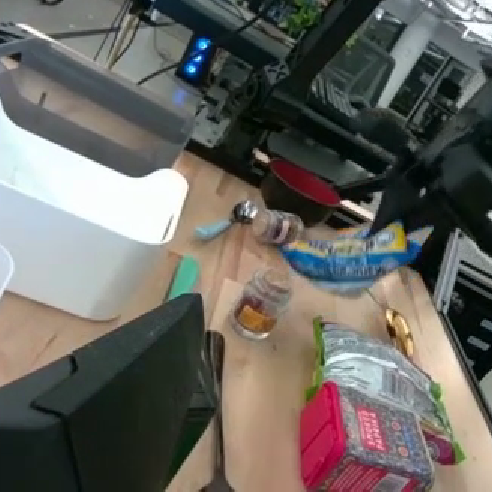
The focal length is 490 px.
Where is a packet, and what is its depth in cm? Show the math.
Location: (348, 260)
Endpoints: (353, 229), (366, 289)
Span in the image = sqrt((366 - 353)**2 + (289 - 229)**2) = 61 px
Real span ~ 6.1 cm
Depth = focal length * real span / span in the image = 490 * 6.1 / 61 = 49.0 cm
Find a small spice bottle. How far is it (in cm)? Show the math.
Location: (264, 299)
Endpoints: (245, 336), (280, 270)
Span in the image = sqrt((280 - 245)**2 + (336 - 270)**2) = 75 px
Real span ~ 6.7 cm
Depth = focal length * real span / span in the image = 490 * 6.7 / 75 = 43.8 cm
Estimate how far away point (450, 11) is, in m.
3.365
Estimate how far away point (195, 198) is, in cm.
61.7
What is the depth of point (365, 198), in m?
0.991
